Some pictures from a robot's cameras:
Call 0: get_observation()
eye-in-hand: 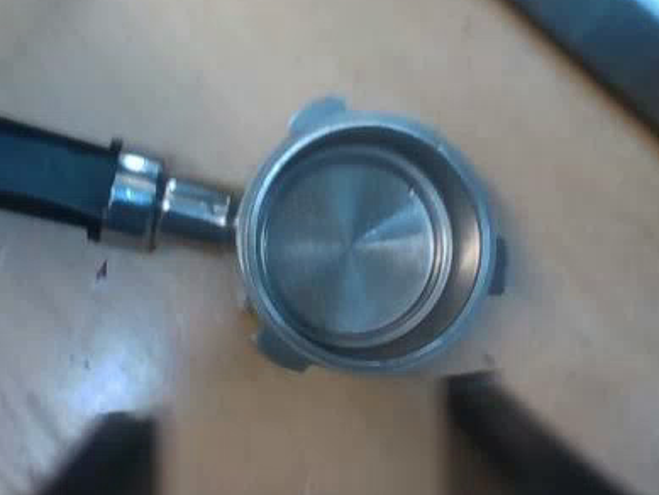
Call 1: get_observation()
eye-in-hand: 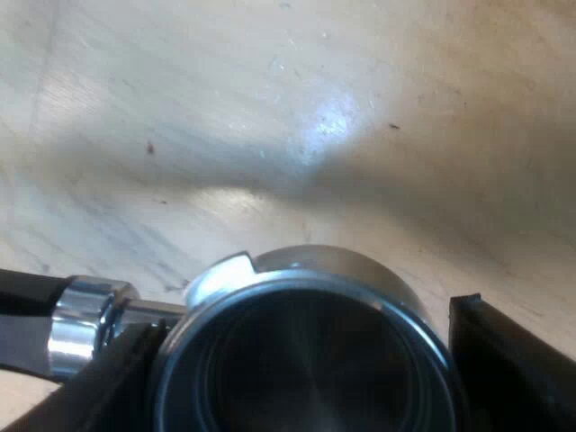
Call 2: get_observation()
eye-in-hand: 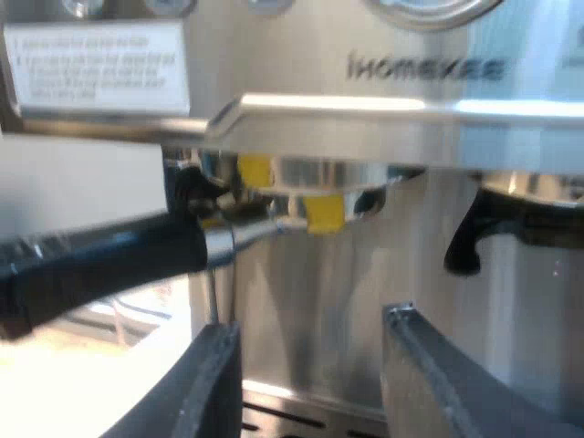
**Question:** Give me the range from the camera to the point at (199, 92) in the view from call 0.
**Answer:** 27 cm

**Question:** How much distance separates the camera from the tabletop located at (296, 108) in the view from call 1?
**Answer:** 22 cm

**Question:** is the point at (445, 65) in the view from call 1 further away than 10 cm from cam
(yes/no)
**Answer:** Yes

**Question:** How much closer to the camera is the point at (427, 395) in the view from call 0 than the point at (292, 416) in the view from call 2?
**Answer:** 4 cm

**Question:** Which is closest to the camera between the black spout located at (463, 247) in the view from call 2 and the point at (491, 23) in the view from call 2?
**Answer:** The point at (491, 23) in the view from call 2

